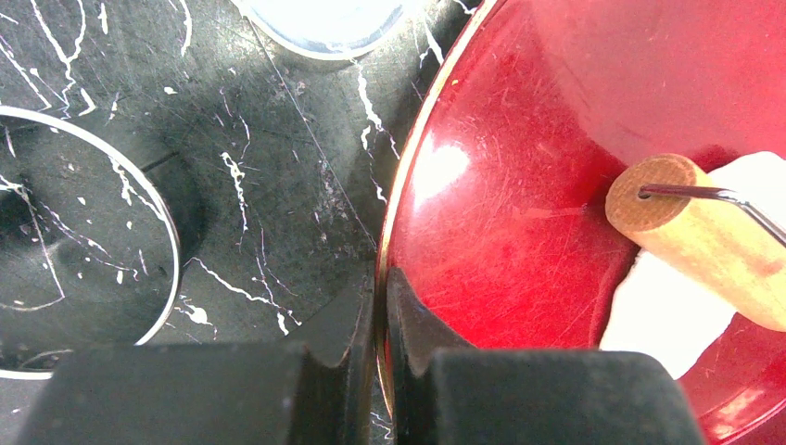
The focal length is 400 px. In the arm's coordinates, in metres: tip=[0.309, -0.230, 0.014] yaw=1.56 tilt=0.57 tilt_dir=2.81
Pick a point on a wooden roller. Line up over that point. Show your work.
Wooden roller: at (700, 234)
Spot straight below the gripper: (379, 273)
Error right in the image: about 0.101 m
Error up in the image: about 0.020 m
Image right, in the arm's axes = (cos(yaw), sin(yaw)) = (cos(1.56), sin(1.56)) = (0.011, 1.000)
Image up, in the arm's axes = (-sin(yaw), cos(yaw)) = (-1.000, 0.011)
Move = error right * image right + error up * image up = 0.101 * (0.011, 1.000) + 0.020 * (-1.000, 0.011) = (-0.019, 0.101) m
Target = tip + move = (0.309, -0.230) + (-0.019, 0.101) = (0.290, -0.129) m
Distance to move = sqrt((-0.019)^2 + 0.101^2) = 0.103 m
Lined up to begin with (within 0.02 m)? 0.103 >= 0.02, so no
